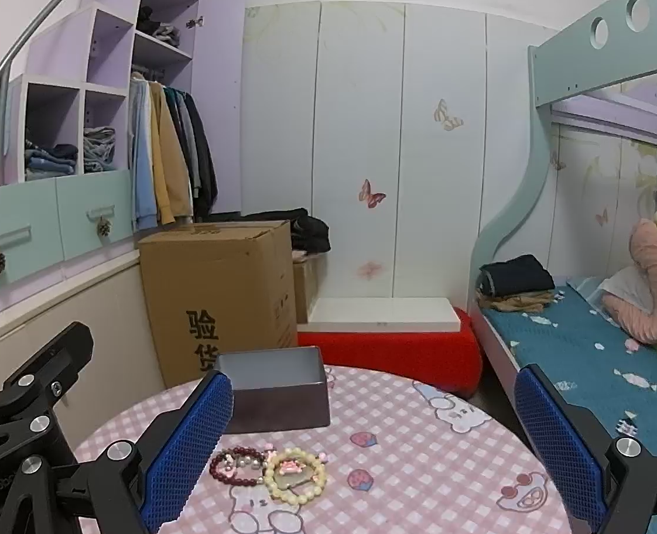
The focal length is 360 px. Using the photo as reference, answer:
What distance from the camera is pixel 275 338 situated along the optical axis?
3.672 ft

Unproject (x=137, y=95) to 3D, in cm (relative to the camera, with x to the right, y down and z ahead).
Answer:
(-72.7, -63.3, 110.9)

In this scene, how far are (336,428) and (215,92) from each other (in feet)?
5.297

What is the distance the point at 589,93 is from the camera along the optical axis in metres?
1.004

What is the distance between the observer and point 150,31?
3.866 ft

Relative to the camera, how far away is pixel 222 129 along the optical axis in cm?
158.1

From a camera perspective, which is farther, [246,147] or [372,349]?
[246,147]

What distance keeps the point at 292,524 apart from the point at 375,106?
162.9cm

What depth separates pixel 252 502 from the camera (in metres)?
0.307

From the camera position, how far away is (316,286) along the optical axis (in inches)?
69.16

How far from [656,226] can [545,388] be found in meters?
1.630

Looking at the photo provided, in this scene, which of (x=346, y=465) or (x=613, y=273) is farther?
(x=613, y=273)

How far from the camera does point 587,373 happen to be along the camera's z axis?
901 mm

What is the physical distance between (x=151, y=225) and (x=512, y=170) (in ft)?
5.175

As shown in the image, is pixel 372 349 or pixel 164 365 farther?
pixel 372 349

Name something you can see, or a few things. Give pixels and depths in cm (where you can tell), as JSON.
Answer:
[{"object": "bracelets", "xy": [271, 472]}, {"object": "box", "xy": [277, 390], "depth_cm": 40.3}]

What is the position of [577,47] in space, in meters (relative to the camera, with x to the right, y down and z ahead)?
(0.888, -0.832, 0.917)

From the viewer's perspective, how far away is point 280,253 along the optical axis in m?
1.185
